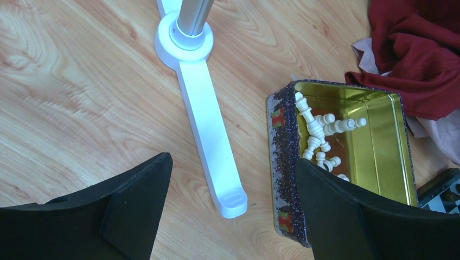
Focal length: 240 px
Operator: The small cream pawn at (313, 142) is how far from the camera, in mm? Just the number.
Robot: 282
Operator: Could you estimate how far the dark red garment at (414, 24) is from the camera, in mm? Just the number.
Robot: 328
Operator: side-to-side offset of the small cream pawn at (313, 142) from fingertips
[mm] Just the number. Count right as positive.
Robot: 95
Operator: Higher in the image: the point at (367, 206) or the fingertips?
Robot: the fingertips
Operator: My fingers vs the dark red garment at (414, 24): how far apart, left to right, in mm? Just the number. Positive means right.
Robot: 253
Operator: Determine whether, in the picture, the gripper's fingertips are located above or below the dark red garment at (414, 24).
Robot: below
